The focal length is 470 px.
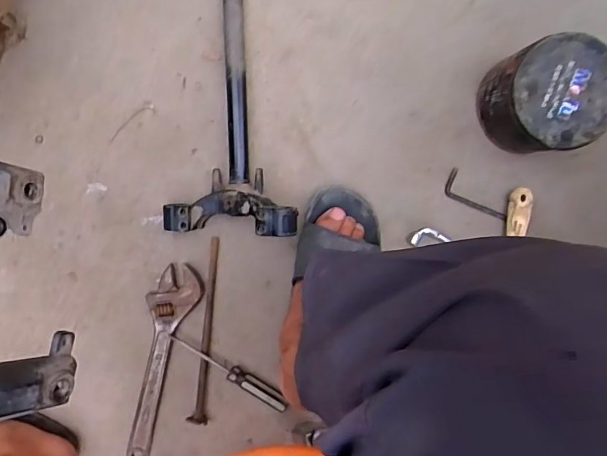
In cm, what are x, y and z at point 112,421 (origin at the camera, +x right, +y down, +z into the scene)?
(-26.1, 26.5, 62.8)

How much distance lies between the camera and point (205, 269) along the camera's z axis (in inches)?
24.35

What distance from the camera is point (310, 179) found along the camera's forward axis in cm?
60.0

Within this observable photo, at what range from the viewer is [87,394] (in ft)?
2.06

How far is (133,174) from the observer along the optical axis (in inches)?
23.94

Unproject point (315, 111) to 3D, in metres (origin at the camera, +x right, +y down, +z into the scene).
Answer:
(0.016, -0.151, 0.607)

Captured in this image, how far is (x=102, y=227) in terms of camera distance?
0.61 metres

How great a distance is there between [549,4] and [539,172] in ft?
0.70

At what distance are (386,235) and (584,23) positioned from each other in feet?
1.21

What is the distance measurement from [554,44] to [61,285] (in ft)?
2.17

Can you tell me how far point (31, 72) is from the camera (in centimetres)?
58.7

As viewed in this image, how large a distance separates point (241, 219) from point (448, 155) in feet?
0.93

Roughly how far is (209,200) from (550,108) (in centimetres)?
40.7

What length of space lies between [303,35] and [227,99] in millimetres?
127

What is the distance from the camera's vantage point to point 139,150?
1.987 ft

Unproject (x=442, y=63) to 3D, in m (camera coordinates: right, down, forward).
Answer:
(0.175, -0.207, 0.598)

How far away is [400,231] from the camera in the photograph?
1.998ft

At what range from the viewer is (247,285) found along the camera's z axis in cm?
62.9
